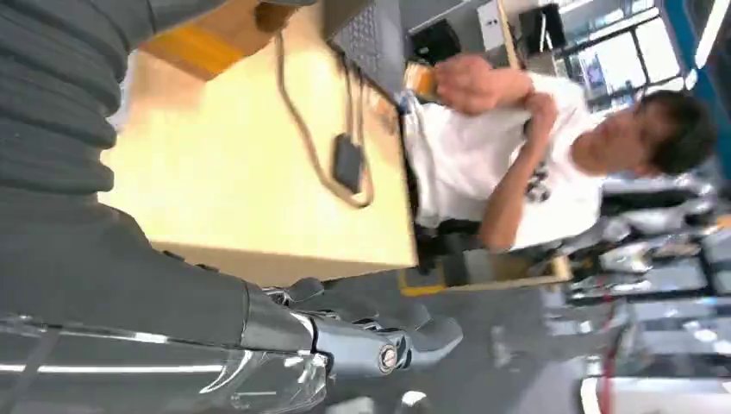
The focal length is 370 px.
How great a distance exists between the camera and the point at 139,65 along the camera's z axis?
0.292m

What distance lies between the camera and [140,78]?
291mm

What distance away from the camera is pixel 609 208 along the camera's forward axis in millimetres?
1745

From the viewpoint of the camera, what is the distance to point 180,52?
30.7 centimetres

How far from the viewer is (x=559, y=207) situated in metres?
0.950

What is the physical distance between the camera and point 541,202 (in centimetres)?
94.4

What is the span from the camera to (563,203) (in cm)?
94.8

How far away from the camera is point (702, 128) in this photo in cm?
74.6
